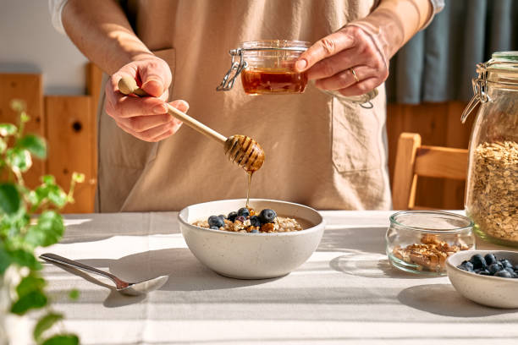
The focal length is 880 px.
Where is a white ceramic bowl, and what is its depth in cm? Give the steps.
Location: (250, 244)
Edges: (184, 238), (318, 243)
Size in the image = sqrt((318 - 184)^2 + (243 - 238)^2) = 134 px
Physical size: about 12.8 cm
Distance from the camera = focal length * physical size / size in the image = 880 * 12.8 / 134 = 84.1 cm
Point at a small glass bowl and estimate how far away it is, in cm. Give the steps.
Location: (427, 240)
Edges: (386, 247), (472, 232)
Size in the image = sqrt((472 - 386)^2 + (247 - 232)^2) = 87 px
Physical size: about 8.8 cm
Distance from the camera = focal length * physical size / size in the image = 880 * 8.8 / 87 = 89.0 cm
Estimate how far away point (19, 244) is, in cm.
55.8
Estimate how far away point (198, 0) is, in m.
1.159
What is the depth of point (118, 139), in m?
1.228
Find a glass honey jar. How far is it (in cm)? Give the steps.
Location: (277, 70)
Edges: (233, 60), (377, 94)
Size in the image = sqrt((377 - 233)^2 + (94 - 60)^2) = 148 px
Physical size: about 16.6 cm
Distance from the camera = focal length * physical size / size in the image = 880 * 16.6 / 148 = 98.7 cm
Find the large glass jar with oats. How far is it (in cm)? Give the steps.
Location: (494, 151)
Edges: (493, 241), (496, 53)
Size in the image = sqrt((496 - 493)^2 + (241 - 53)^2) = 188 px
Physical size: about 20.3 cm
Distance from the camera = focal length * physical size / size in the image = 880 * 20.3 / 188 = 95.0 cm
